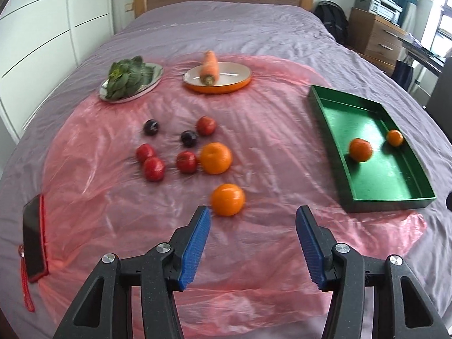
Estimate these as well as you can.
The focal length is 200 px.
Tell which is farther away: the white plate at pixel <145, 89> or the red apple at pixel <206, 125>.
the white plate
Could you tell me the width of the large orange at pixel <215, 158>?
4.6cm
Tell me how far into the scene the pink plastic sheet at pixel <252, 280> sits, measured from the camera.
17.9cm
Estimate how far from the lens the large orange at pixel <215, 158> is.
26.3cm
